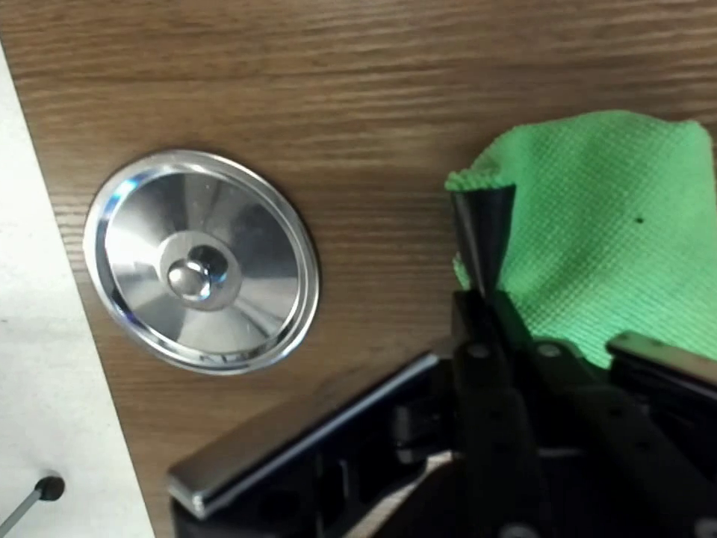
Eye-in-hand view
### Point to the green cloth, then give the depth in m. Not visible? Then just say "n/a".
column 621, row 231, 0.161 m

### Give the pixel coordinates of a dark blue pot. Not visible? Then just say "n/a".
n/a

